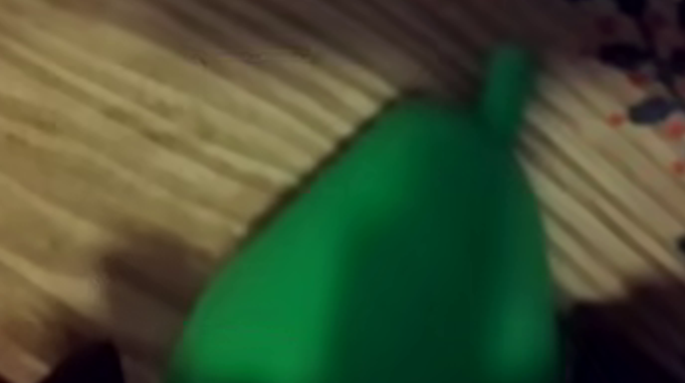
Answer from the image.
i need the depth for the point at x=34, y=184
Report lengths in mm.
Around 181 millimetres.
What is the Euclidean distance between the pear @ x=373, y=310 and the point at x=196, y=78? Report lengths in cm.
Around 7.0 centimetres.
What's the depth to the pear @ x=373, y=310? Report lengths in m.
Around 0.114 metres.
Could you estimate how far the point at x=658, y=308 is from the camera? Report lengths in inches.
Around 5.7 inches.
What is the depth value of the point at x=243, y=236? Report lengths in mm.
Around 166 millimetres.
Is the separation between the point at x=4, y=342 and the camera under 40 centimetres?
Yes.
